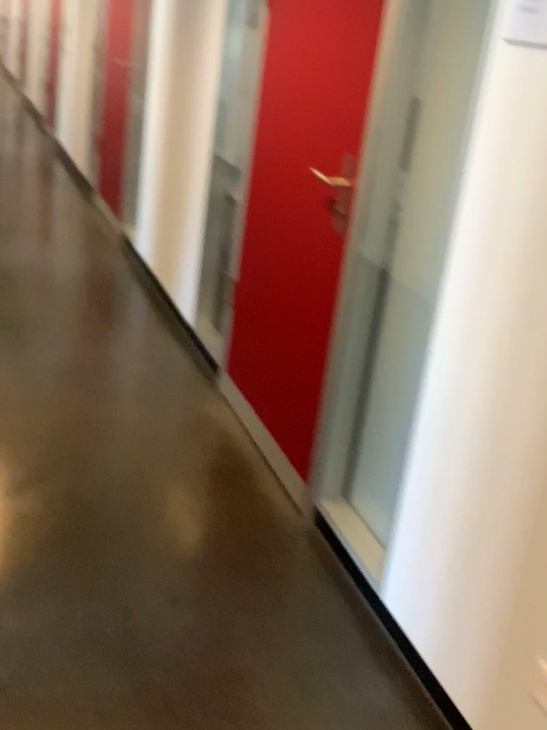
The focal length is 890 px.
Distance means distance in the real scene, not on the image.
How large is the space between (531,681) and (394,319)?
107cm

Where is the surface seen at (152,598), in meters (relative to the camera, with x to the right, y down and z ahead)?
(-0.32, 0.61, 2.39)

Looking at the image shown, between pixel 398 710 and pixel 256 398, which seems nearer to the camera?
pixel 398 710

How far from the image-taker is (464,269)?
6.26 ft

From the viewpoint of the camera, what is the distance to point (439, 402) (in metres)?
2.01

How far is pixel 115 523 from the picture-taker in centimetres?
268

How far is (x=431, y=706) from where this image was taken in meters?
2.15

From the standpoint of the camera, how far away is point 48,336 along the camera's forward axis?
401 centimetres

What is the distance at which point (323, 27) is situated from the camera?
2.53 metres

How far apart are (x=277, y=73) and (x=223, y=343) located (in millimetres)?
1041

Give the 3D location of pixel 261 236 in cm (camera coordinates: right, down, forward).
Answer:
(-4, -42, 289)

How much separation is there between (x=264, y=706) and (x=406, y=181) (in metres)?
1.38

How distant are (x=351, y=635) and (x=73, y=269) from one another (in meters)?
3.06

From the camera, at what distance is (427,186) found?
2317 mm

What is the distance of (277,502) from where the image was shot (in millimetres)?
2866

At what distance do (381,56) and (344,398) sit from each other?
1.00m

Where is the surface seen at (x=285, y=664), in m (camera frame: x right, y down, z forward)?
(0.03, 0.72, 2.21)

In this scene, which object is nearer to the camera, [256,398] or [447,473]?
[447,473]

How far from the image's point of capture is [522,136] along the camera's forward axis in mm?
1683

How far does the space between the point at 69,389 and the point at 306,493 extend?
3.70 ft
